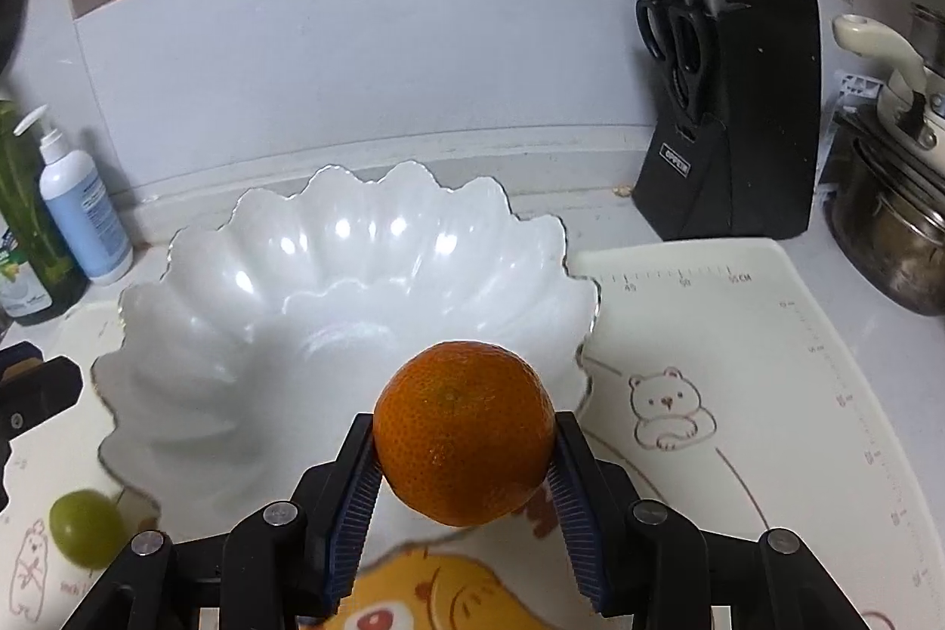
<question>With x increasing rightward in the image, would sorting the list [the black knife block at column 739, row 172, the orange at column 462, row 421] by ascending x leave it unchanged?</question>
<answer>no</answer>
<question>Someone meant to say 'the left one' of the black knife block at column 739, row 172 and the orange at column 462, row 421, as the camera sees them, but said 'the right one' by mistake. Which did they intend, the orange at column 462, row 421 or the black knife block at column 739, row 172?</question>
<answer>the orange</answer>
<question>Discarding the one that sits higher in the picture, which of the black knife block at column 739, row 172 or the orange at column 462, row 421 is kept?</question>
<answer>the orange</answer>
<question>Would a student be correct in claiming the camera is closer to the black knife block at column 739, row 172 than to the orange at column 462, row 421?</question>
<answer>no</answer>
